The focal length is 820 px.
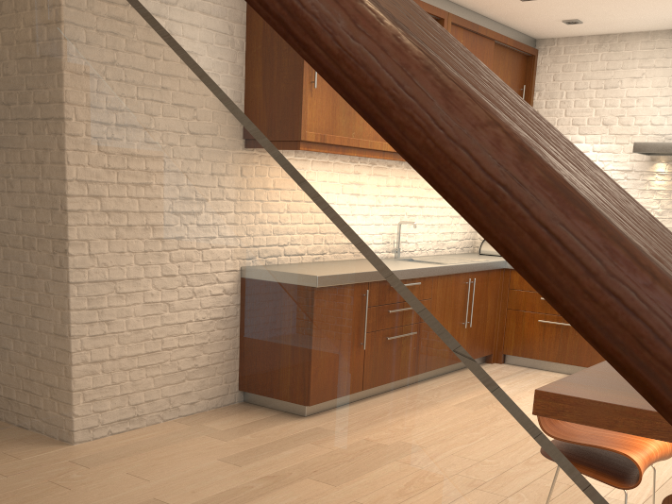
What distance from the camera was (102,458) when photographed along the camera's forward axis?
581 mm

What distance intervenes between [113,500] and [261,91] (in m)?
4.79

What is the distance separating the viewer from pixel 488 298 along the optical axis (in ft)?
23.2

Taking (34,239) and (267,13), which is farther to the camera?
(34,239)

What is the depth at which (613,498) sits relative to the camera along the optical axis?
3.97m

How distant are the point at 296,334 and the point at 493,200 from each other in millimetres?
165

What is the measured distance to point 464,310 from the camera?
6.72 meters

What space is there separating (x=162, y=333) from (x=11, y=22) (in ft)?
0.83

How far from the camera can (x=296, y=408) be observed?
473mm

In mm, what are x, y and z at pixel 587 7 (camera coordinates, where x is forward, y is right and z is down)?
(6417, 1829, -1749)

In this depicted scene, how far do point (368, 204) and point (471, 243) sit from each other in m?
1.86

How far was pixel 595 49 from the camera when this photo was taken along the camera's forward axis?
7.42m

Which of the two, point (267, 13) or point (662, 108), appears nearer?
point (267, 13)

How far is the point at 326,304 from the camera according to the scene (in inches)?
18.0

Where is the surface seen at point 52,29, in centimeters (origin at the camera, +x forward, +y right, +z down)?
(59, -19, -15)

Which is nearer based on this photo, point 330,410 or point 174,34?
point 330,410

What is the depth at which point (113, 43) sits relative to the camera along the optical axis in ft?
1.81

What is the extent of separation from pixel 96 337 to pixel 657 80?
7.25 metres

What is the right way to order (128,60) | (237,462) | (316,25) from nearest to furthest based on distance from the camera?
(316,25) → (237,462) → (128,60)

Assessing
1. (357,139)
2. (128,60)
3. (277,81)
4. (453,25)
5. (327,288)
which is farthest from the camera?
(453,25)

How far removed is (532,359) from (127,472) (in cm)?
691

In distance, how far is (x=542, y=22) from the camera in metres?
7.00

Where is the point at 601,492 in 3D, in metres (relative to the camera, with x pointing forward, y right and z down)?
(4.06, 1.35, 1.21)
